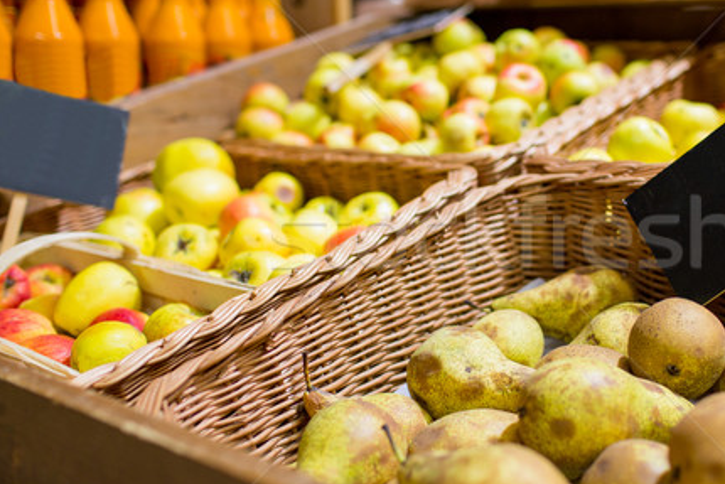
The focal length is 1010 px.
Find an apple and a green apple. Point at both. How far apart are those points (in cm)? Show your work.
Apple: at (189, 159), depth ≈ 103.3 cm
Green apple: at (95, 295), depth ≈ 82.8 cm
Difference across the image ≈ 12.9 cm
Depth difference = 103.3 − 82.8 = 20.5 cm
Distance = √(difference across the image² + depth difference²) = √(12.9² + 20.5²) = 24.2 cm
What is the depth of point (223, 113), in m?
1.187
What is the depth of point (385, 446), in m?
0.640
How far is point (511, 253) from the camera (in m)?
0.882
